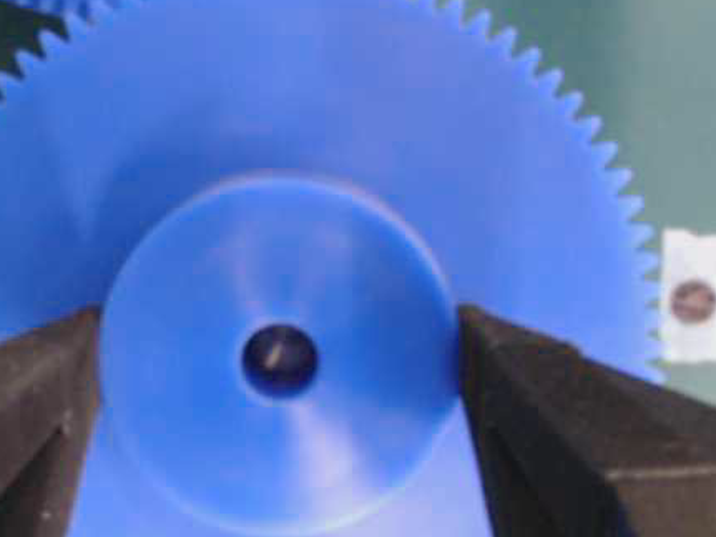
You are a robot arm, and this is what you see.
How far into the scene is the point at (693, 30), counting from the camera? About 0.225 metres from the camera.
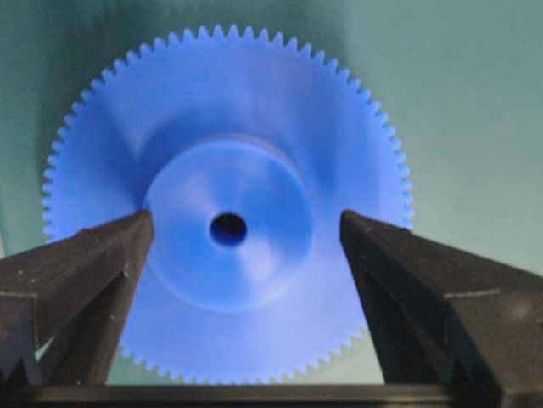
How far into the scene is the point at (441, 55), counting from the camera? About 0.179 metres from the camera.
